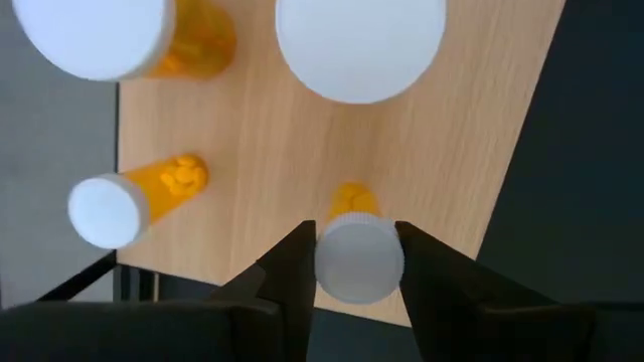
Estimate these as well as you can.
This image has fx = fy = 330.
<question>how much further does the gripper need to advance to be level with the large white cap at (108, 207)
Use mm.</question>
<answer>12 mm</answer>
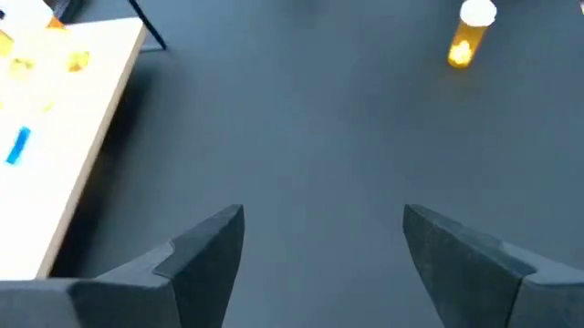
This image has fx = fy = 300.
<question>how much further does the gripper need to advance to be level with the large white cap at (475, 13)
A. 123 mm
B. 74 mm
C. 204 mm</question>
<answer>C.</answer>
